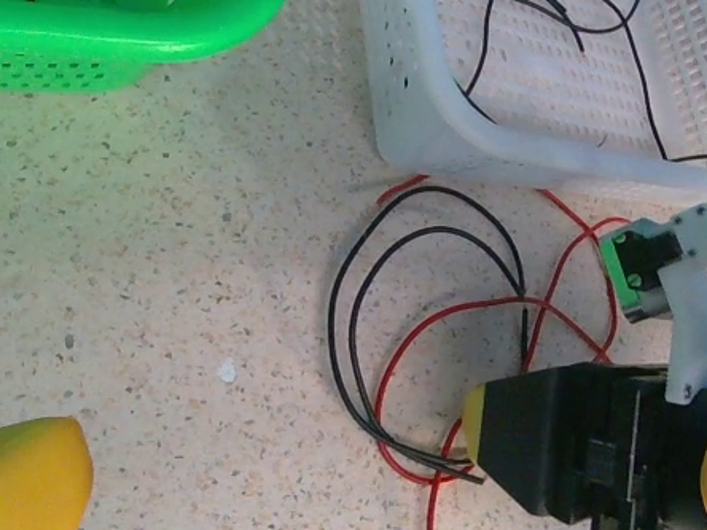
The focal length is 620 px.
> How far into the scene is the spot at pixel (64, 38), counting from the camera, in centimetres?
About 17.8 cm from the camera.
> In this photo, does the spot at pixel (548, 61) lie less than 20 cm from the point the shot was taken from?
no
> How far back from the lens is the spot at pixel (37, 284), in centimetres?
24.7 cm, roughly.
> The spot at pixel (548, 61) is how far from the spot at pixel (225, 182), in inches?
It's about 10.3 in.
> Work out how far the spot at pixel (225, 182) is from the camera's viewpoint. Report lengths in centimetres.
Depth: 29.5 cm.
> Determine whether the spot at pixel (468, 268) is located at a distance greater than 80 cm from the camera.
no
